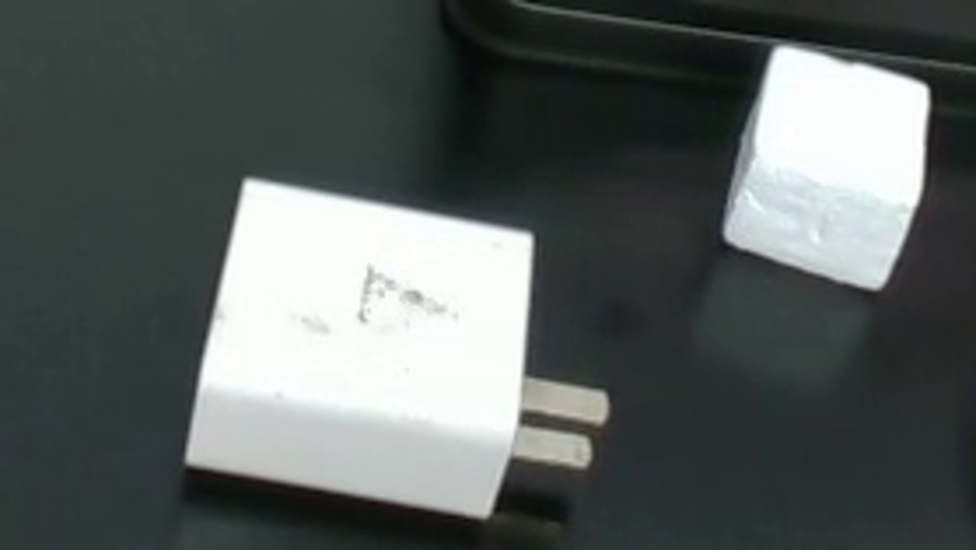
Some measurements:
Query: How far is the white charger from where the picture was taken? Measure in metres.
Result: The camera is 0.358 m from the white charger.
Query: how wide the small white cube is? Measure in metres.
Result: About 0.036 m.
